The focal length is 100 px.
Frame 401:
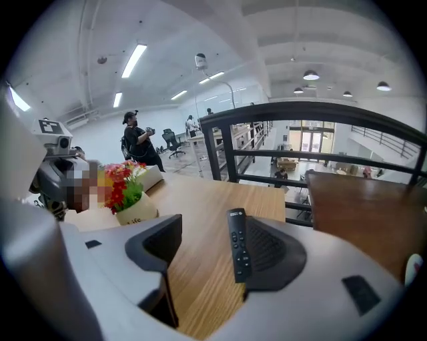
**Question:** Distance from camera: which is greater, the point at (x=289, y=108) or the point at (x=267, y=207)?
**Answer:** The point at (x=289, y=108) is farther.

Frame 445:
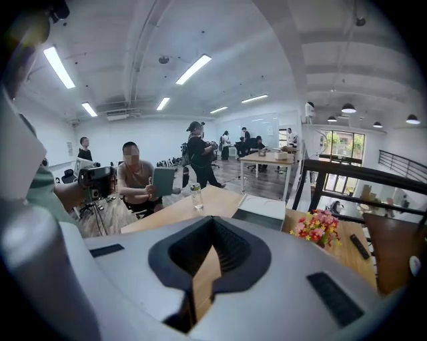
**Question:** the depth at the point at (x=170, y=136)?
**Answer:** 199.7 in.

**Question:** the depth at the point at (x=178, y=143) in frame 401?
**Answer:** It's 146.2 in away.

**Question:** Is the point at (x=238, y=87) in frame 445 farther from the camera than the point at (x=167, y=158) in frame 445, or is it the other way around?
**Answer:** The point at (x=167, y=158) in frame 445 lies farther out.

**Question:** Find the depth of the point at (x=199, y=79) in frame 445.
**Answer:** The camera is 119.9 in from the point at (x=199, y=79) in frame 445.

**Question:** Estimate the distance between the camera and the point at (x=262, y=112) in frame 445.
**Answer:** 175.2 in or so.

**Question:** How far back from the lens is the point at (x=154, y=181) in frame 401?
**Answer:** 17.8 in or so.

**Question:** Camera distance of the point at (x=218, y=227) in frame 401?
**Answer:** Close to 8.7 in.

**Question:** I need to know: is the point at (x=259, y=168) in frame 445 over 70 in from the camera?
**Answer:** Yes.

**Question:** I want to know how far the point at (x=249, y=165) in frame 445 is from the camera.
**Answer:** About 154.0 in.

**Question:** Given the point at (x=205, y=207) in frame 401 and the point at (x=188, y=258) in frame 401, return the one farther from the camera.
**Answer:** The point at (x=205, y=207) in frame 401 is the more distant one.

